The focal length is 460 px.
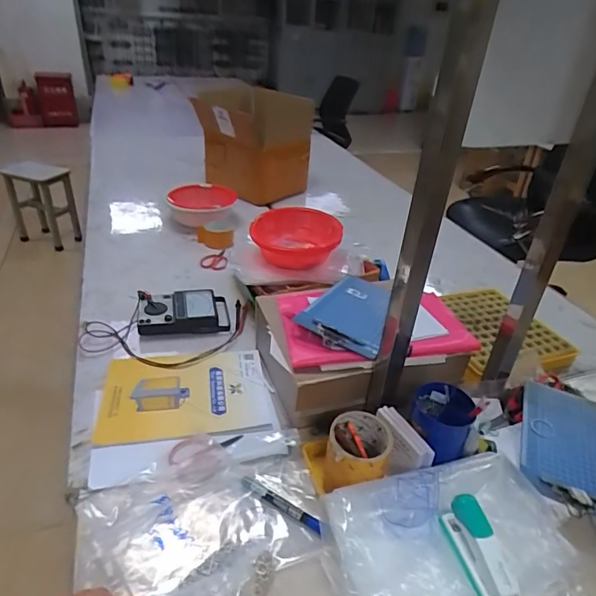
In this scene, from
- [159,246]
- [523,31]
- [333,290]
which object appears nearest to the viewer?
[523,31]

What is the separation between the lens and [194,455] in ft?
2.29

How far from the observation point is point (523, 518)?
1.825 ft

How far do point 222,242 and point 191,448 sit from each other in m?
0.73

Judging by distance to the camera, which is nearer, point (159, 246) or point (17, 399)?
point (159, 246)

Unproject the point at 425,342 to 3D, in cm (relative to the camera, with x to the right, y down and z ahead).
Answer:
(20.8, 7.2, 74.2)

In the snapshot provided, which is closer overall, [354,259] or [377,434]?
[377,434]

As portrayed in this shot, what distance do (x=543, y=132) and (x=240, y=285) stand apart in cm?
74.5

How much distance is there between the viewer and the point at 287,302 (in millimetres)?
863

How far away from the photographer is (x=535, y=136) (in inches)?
23.51

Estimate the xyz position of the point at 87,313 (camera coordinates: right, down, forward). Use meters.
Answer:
(-0.473, 0.035, 1.026)

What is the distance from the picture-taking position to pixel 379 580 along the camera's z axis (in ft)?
1.70

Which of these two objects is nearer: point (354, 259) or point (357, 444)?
point (357, 444)

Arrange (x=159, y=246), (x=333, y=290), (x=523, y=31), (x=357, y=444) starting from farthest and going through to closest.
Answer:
(x=159, y=246), (x=333, y=290), (x=357, y=444), (x=523, y=31)

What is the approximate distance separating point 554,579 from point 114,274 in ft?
3.57

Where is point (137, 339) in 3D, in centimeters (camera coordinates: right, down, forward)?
(-33.4, 8.6, 94.9)

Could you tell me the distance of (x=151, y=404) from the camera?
0.79 m

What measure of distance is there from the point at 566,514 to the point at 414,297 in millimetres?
369

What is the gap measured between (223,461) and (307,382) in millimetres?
175

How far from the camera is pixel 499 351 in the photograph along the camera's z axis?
0.78 m

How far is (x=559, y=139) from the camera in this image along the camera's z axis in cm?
60.7

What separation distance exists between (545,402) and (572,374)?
0.21 meters

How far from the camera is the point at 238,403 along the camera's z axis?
816mm
